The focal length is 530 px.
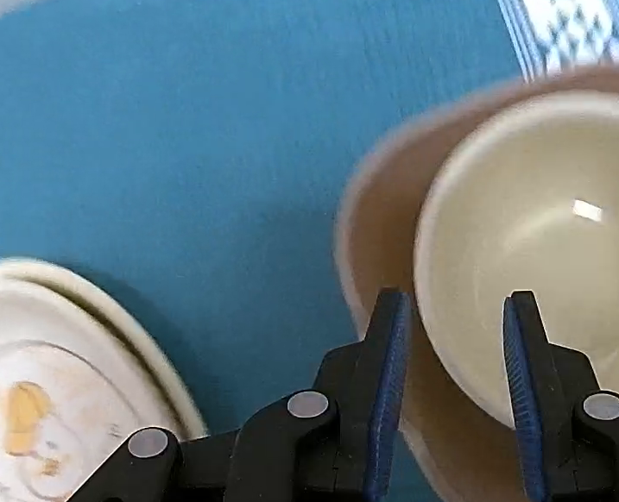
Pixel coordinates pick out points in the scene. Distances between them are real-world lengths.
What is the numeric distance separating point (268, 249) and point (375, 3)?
0.118 meters

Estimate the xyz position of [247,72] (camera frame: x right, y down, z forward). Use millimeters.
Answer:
(-30, -76, 223)

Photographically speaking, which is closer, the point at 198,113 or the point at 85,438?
the point at 85,438

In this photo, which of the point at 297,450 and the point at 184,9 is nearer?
the point at 297,450

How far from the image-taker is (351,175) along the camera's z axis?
0.672 feet

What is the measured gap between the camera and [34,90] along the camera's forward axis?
24.7 centimetres

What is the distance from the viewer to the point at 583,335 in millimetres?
137

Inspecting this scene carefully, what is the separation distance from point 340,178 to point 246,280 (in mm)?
54

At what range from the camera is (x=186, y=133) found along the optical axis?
0.223m

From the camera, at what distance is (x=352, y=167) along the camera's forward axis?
0.206m

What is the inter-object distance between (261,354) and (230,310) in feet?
0.068

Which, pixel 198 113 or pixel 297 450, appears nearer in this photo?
pixel 297 450

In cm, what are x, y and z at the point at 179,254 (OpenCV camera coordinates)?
(-5.4, 0.2, 21.3)

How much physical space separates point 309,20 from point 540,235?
0.146 m

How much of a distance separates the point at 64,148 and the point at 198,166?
0.077m

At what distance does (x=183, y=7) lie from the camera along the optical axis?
0.779 ft

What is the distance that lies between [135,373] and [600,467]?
0.145 m

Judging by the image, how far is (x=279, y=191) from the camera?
209mm

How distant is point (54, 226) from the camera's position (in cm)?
22.8

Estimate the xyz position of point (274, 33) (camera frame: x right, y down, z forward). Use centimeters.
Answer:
(-1.9, -9.6, 22.4)

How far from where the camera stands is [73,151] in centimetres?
23.4

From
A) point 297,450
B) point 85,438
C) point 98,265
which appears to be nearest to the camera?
point 297,450

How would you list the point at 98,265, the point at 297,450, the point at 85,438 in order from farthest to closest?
the point at 98,265 > the point at 85,438 > the point at 297,450
